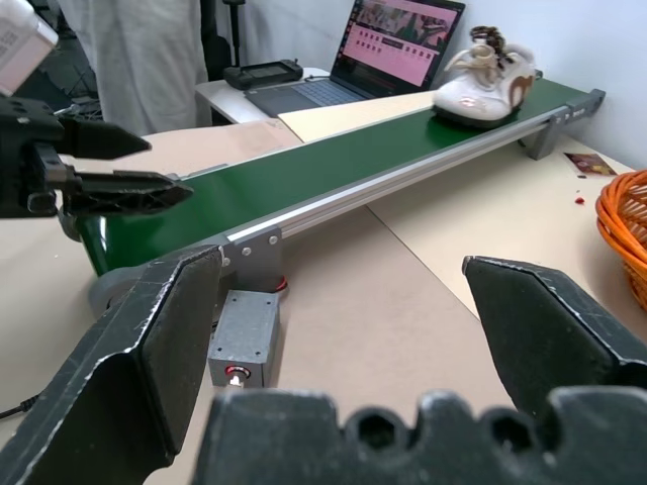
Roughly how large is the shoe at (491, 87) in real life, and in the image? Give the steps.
True span ~ 9.9 cm
Edge pixels: (451, 61), (520, 106)
Span in pixels = sqrt((520 - 451)**2 + (106 - 61)**2) = 82 px
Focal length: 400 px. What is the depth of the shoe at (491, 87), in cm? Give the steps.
Depth = focal length * true span / span in pixels = 400 * 9.9 / 82 = 48.3 cm
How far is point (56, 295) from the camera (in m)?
0.316
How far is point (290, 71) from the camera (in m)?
0.978
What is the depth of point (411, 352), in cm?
29.5
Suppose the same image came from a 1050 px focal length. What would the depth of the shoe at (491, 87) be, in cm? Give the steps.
Depth = focal length * true span / span in pixels = 1050 * 9.9 / 82 = 126.8 cm
